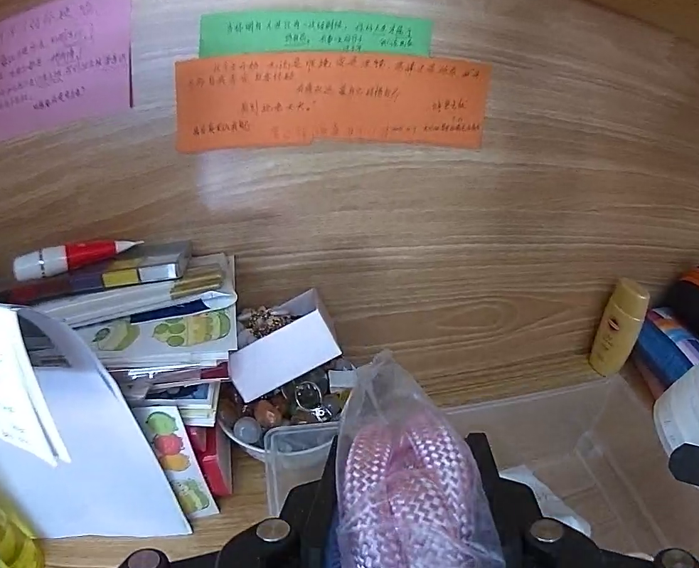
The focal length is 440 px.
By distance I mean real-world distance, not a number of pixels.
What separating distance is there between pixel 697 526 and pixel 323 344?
0.272 metres

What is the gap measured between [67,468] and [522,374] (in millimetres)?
398

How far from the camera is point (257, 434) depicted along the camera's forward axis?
265 mm

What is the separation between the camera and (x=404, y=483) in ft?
0.274

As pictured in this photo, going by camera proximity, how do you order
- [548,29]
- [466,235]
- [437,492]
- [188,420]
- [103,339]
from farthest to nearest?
[466,235] → [548,29] → [188,420] → [103,339] → [437,492]

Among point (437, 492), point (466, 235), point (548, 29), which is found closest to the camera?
point (437, 492)

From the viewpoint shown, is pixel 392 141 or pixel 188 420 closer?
pixel 188 420

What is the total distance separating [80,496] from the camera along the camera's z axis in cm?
21.9

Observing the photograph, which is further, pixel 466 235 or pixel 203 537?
pixel 466 235

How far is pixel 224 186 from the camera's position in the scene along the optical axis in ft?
0.927

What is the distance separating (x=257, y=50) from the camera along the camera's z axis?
24.1 centimetres

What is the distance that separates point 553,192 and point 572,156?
1.39 inches

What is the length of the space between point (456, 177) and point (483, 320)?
5.39 inches

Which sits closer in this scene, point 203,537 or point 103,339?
point 103,339

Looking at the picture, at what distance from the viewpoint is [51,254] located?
230 mm

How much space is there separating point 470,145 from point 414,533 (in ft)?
0.914

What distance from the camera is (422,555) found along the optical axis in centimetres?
7.2

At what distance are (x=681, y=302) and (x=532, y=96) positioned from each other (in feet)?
0.894

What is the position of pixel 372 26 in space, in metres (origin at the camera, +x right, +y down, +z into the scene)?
(0.009, -0.164, 0.244)

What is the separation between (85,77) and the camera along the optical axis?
0.726 feet

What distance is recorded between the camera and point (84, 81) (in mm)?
222

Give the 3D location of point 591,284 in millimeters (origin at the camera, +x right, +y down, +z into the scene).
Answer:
(236, -5, 384)

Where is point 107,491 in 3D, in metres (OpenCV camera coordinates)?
(-0.157, 0.121, 0.221)
